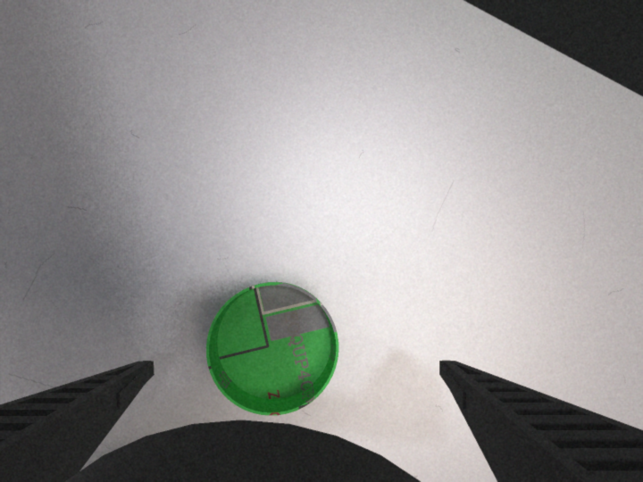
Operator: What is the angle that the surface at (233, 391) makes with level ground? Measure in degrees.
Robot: about 87°
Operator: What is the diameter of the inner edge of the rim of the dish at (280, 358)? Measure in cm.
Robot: about 6 cm
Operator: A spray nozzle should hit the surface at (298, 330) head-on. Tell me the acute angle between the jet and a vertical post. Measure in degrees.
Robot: about 0°
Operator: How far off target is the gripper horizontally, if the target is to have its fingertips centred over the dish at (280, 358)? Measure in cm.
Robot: about 1 cm
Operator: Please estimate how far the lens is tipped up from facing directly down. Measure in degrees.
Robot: about 4°
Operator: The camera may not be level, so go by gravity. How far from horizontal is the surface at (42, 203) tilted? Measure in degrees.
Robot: about 0°
